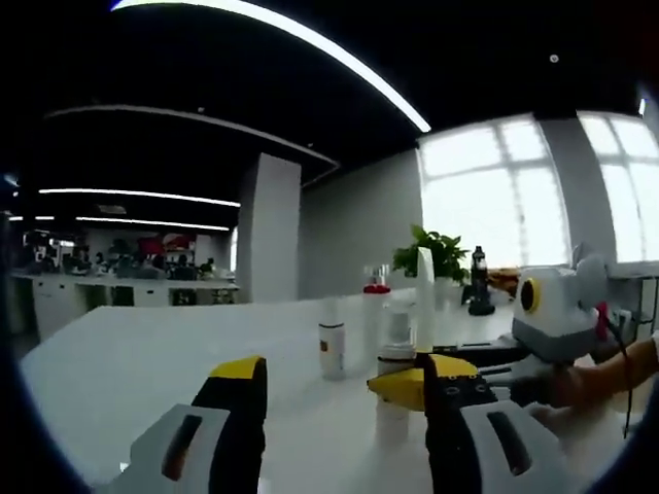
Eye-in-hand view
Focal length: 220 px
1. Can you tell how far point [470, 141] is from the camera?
190.9 centimetres.
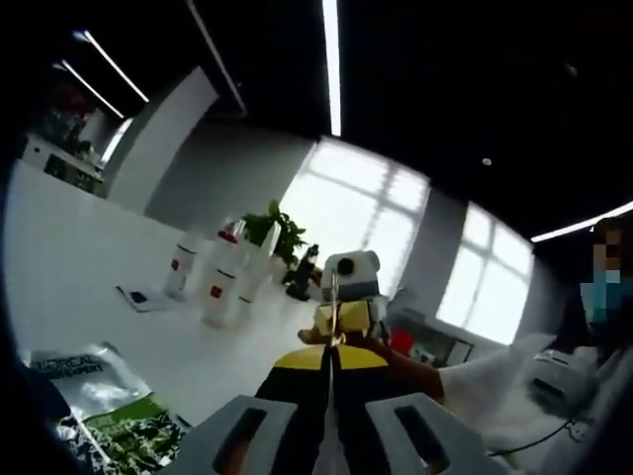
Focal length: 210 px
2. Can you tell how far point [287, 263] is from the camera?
109.9 centimetres.
